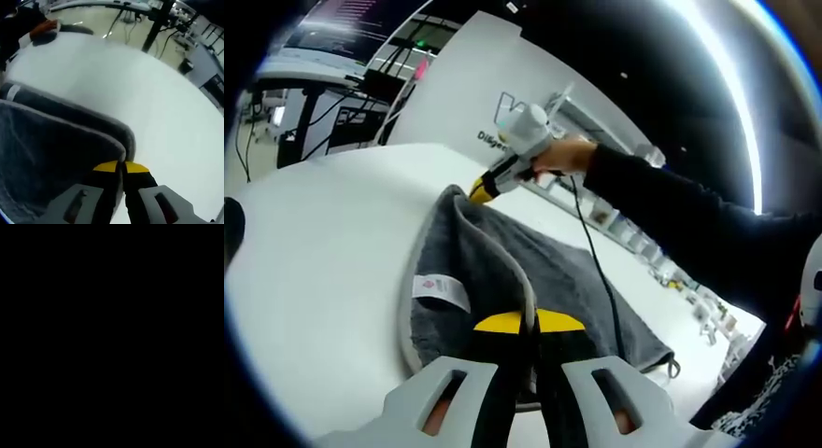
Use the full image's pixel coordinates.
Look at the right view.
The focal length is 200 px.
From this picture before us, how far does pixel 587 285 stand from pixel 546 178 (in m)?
2.324

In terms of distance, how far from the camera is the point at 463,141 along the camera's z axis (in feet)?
7.900

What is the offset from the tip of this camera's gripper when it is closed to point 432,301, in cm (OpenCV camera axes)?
(-6.4, 0.5, -0.4)

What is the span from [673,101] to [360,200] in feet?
9.893

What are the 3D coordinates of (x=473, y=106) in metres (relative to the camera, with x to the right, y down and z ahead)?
(-0.706, -1.549, 2.231)

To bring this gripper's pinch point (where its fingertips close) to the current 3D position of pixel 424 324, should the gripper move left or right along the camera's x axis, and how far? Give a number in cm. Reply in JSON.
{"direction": "left", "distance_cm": 6.0}

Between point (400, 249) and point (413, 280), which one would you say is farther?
point (400, 249)

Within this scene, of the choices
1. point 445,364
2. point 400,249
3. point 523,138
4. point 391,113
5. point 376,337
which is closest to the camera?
point 445,364

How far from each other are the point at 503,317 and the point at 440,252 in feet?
0.386

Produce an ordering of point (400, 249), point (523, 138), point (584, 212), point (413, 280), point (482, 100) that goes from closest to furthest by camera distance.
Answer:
point (413, 280) < point (400, 249) < point (523, 138) < point (482, 100) < point (584, 212)

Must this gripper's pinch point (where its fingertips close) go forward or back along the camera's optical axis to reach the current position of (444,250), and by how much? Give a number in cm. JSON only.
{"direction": "forward", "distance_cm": 6.6}

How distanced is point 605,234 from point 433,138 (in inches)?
111.16

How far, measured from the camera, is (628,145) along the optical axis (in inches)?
116.94

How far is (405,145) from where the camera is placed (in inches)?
20.05

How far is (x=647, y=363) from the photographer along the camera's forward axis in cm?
16.3

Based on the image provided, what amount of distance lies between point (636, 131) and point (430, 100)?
11.057 feet

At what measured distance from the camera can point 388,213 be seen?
0.188 meters

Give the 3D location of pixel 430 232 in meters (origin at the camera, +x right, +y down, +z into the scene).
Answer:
(-0.106, 0.010, 0.200)

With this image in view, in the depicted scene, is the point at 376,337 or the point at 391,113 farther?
the point at 391,113

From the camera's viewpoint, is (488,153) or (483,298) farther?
(488,153)

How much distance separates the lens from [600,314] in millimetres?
230

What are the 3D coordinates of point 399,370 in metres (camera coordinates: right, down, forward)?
(-0.069, 0.080, 0.069)

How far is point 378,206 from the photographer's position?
0.600ft

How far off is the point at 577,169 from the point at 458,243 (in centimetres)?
22.6

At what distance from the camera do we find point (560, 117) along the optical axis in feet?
8.078

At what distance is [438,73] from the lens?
1.855 metres

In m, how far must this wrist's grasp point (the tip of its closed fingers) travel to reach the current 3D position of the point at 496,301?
0.020
